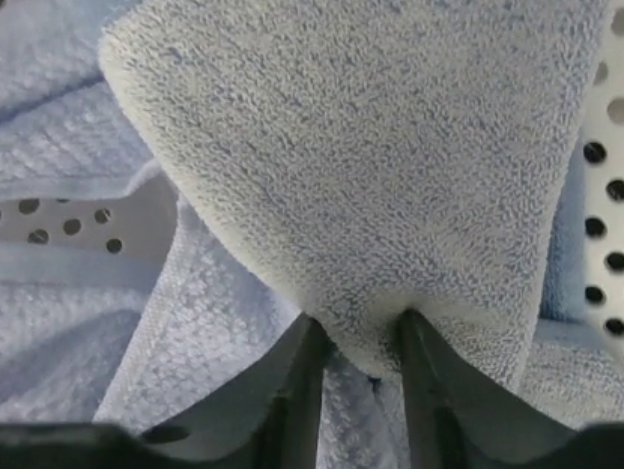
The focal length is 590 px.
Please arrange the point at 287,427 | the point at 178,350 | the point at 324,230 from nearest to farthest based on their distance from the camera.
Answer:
the point at 287,427 → the point at 324,230 → the point at 178,350

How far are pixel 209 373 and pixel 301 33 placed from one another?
9.0 centimetres

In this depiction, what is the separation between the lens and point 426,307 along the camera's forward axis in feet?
0.44

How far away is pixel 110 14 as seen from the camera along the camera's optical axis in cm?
12.1

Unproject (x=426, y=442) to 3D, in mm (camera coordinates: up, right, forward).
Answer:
(-32, 17, 88)

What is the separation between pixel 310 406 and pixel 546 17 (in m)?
0.09

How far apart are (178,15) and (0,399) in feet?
0.38

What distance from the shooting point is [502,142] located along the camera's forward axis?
0.407 ft

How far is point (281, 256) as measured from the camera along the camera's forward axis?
134 mm

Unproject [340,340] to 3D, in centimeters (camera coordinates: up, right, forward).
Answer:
(-2.5, 0.7, 14.0)

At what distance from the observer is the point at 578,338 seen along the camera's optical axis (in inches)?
6.27

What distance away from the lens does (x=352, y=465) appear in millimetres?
141

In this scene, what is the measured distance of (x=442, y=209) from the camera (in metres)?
0.13

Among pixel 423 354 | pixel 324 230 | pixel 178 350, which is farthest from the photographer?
pixel 178 350

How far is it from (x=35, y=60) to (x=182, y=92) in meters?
0.04

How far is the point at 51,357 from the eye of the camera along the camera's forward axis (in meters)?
0.17

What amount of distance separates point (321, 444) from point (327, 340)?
0.98 inches

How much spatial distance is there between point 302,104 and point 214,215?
0.03 m

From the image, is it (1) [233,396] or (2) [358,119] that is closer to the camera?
(1) [233,396]

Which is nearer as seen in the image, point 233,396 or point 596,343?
point 233,396

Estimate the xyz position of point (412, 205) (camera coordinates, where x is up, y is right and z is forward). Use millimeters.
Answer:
(6, 22, 127)

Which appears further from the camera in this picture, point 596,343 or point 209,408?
point 596,343

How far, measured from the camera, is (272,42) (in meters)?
0.12
